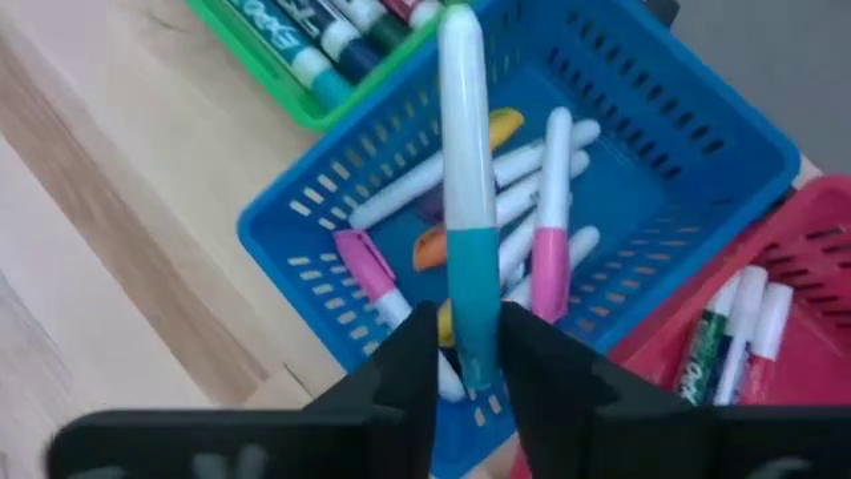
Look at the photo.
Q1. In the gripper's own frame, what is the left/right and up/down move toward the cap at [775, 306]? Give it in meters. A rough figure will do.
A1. 0.13 to the right, 0.03 down

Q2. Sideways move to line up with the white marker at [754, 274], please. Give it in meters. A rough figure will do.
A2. 0.12 to the right

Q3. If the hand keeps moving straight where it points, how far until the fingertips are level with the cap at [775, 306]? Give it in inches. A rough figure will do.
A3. 2

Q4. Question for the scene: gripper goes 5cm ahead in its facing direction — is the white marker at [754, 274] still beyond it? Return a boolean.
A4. true

